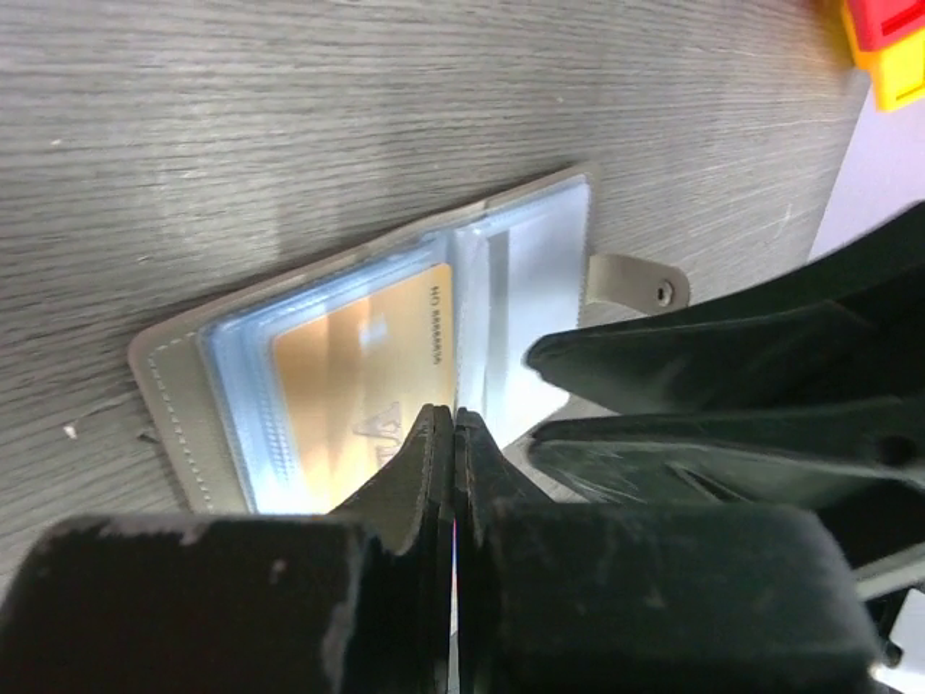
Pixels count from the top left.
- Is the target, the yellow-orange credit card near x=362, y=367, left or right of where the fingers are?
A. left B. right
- A. left
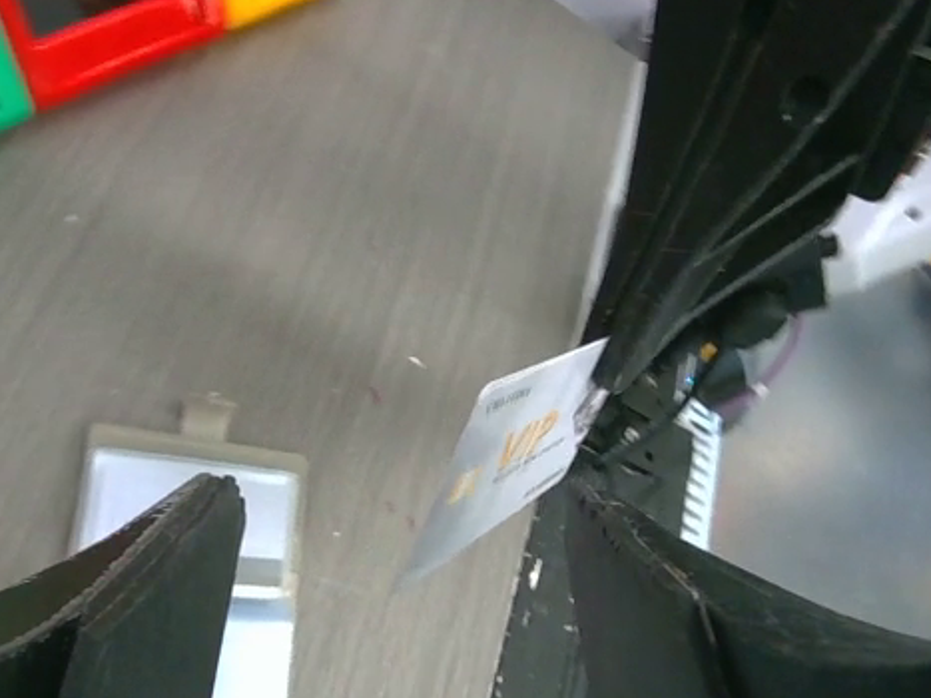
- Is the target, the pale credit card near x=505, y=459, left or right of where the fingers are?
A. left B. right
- B. right
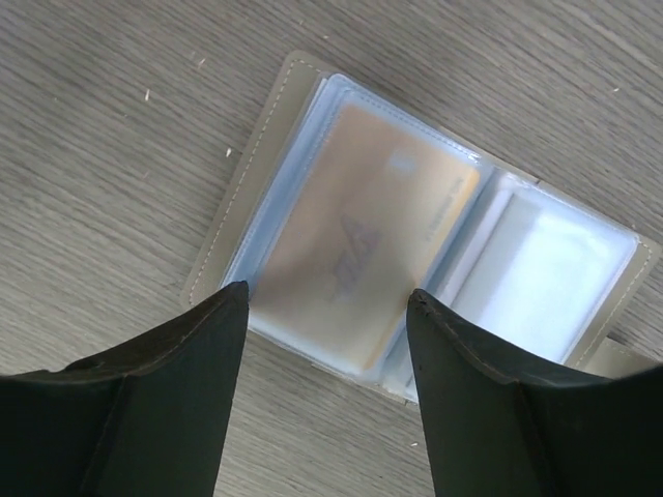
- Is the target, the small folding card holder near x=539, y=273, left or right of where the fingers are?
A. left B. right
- B. right
